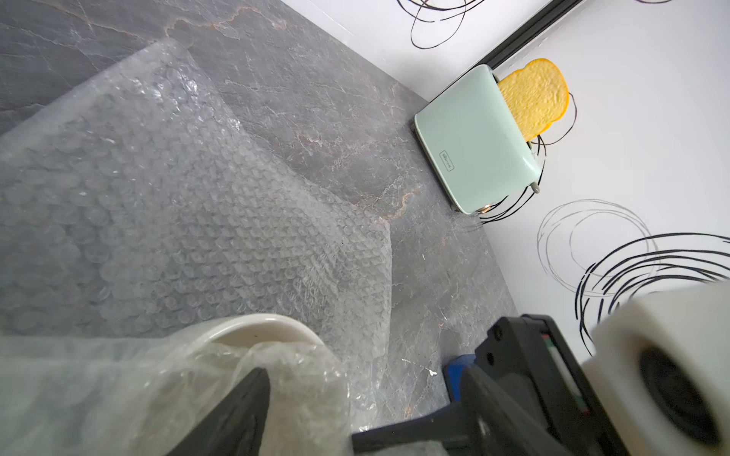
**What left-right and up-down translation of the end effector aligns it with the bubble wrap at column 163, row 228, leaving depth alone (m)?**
0.131 m to the left and 0.013 m up, roughly.

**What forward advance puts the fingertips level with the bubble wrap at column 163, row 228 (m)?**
It's 0.088 m.

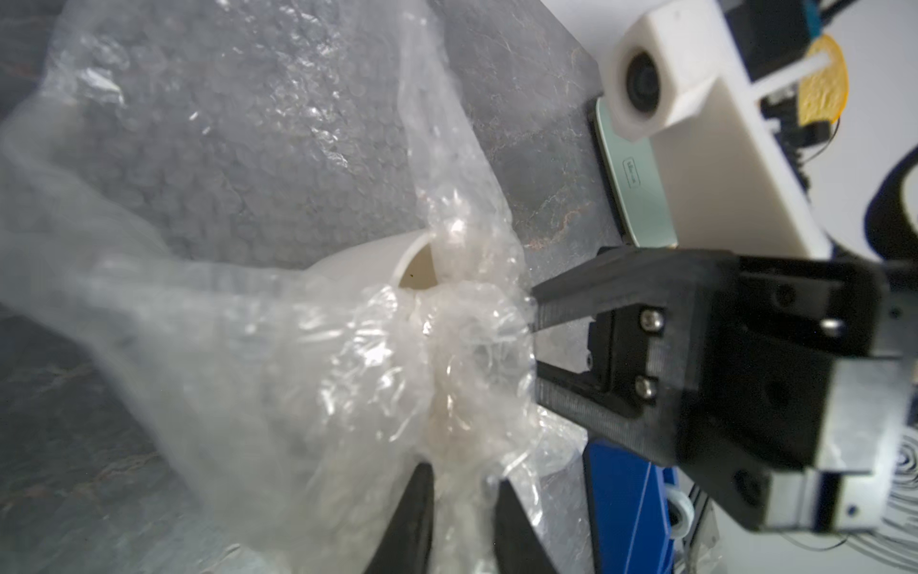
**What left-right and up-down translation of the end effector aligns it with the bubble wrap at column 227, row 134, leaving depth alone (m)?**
0.105 m to the left and 0.081 m up, roughly.

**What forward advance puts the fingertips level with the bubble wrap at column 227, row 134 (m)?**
It's 0.100 m.

